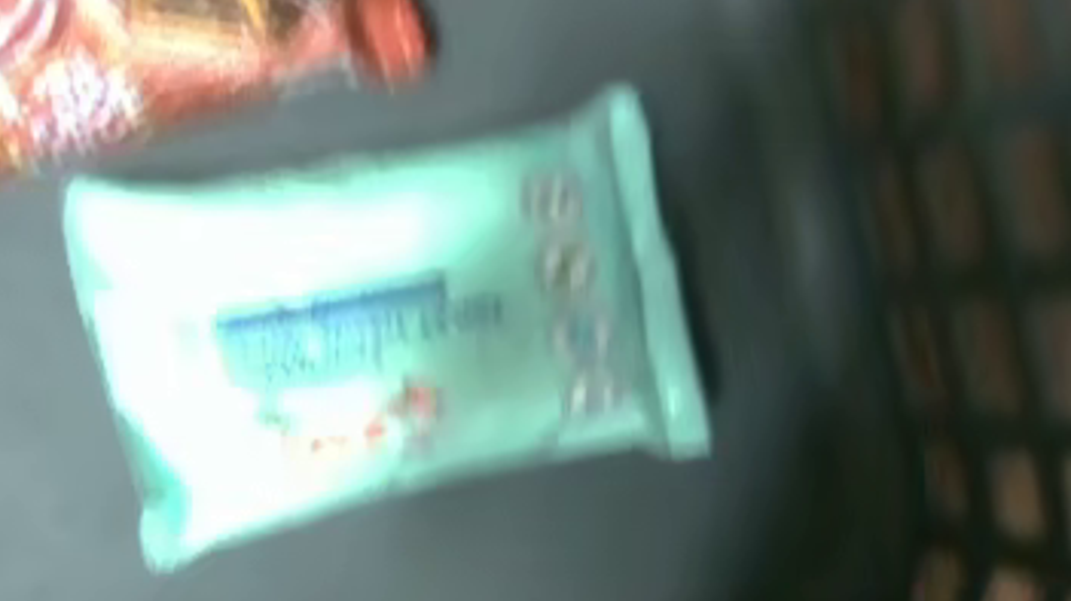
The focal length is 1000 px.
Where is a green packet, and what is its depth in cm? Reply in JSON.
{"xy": [389, 324], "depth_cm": 21.7}
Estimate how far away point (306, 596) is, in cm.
23.5
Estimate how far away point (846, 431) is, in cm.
26.5
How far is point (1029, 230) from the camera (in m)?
0.21
